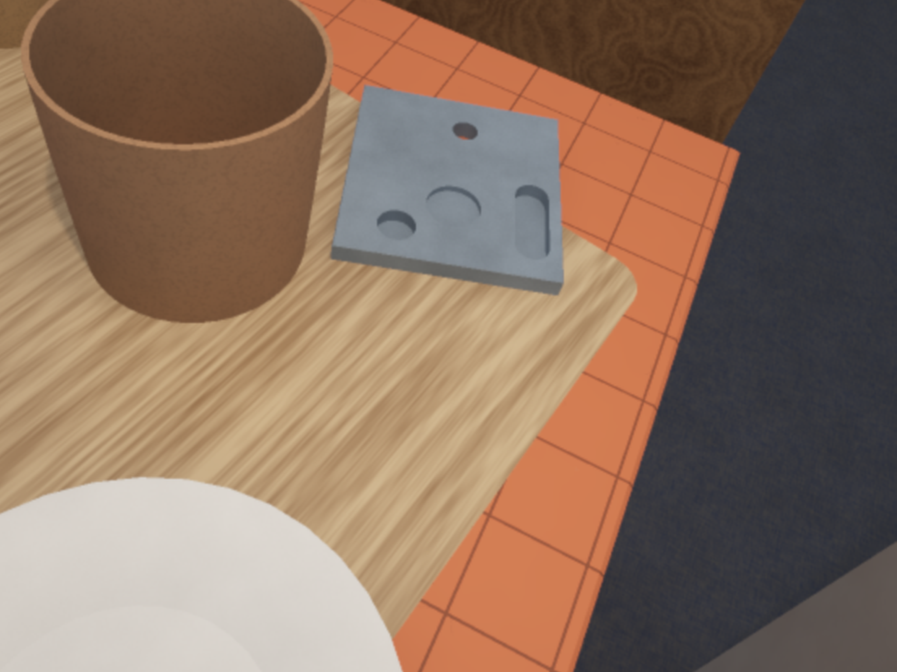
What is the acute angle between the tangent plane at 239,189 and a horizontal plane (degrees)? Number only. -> 88
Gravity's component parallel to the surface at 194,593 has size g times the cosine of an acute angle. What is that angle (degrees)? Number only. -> 63
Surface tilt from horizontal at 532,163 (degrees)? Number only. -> 0
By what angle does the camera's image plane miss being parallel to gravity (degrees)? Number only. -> 54
